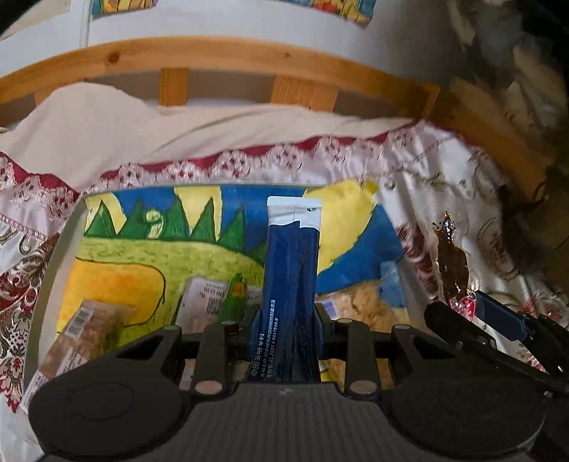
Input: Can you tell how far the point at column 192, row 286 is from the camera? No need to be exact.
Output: The camera sees the point at column 192, row 286 at a depth of 22 cm.
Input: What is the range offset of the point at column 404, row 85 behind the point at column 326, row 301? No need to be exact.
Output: From the viewpoint, the point at column 404, row 85 is farther than the point at column 326, row 301 by approximately 20 cm.
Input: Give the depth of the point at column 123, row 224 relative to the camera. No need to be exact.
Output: From the viewpoint of this photo, the point at column 123, row 224 is 26 cm away.
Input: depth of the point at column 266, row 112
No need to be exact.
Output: The point at column 266, row 112 has a depth from the camera of 37 cm.
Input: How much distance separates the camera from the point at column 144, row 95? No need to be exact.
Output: The estimated depth of the point at column 144, row 95 from the camera is 33 cm.
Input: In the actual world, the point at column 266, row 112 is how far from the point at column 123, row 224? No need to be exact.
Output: Taking depth into account, the point at column 266, row 112 and the point at column 123, row 224 are 26 cm apart.
